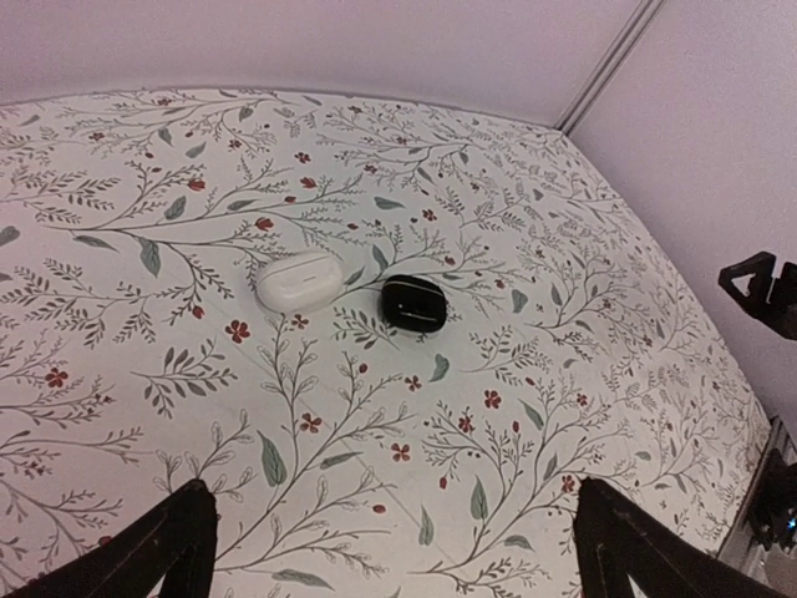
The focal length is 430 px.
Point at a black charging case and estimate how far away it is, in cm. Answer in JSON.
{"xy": [411, 302], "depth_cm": 31.8}
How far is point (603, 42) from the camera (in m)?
0.656
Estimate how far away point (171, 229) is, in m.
0.297
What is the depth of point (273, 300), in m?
0.283
